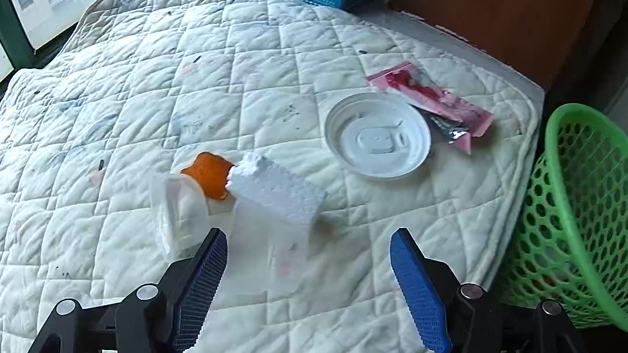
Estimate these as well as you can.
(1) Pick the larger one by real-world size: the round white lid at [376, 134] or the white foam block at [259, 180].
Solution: the round white lid
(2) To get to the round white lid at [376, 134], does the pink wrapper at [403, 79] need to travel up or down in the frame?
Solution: down
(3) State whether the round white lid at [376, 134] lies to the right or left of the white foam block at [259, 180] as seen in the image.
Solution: right
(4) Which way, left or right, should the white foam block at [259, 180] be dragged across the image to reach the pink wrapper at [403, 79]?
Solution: right
